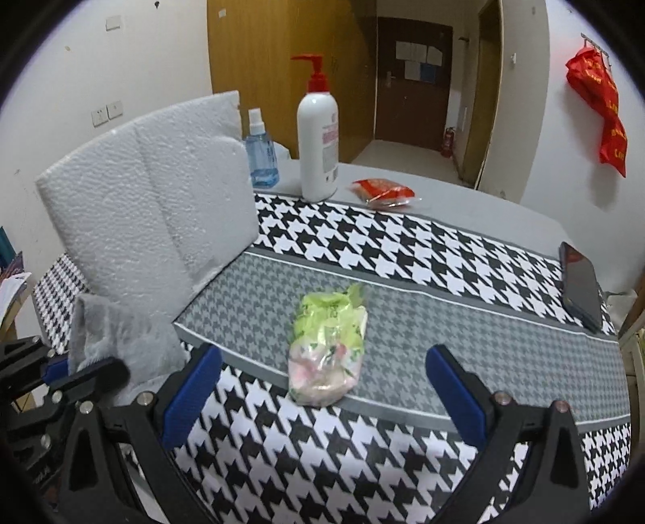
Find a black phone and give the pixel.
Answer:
(581, 286)

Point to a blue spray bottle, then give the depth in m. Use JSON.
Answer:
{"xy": [260, 157], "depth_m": 0.341}

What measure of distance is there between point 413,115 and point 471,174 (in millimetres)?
1420

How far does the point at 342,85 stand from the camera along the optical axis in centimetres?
166.1

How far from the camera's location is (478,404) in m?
0.06

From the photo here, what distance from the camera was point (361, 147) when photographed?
279.0 cm

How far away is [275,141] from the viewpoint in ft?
4.32

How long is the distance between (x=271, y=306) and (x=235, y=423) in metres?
0.10

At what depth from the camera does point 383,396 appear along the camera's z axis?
0.14 m

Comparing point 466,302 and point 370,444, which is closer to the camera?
point 370,444

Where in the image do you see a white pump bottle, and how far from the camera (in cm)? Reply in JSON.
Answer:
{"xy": [319, 141], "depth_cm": 26.4}

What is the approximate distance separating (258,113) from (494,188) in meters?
1.63

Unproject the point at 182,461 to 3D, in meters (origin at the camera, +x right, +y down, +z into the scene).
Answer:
(-0.092, 0.122, 0.106)

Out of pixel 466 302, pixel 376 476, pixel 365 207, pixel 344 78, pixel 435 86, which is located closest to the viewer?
pixel 376 476

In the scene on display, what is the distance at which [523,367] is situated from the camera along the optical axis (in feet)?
0.47

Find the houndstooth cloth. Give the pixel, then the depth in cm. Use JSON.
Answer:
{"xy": [403, 250], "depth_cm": 25.0}

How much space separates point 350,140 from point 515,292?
248.8cm

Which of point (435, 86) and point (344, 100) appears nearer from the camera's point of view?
point (344, 100)

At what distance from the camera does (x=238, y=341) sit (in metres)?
0.18

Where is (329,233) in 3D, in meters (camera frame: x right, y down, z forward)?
(0.008, -0.045, 0.271)

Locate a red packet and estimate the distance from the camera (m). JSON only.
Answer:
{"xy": [383, 192], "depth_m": 0.294}

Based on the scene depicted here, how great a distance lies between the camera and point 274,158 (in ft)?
1.17
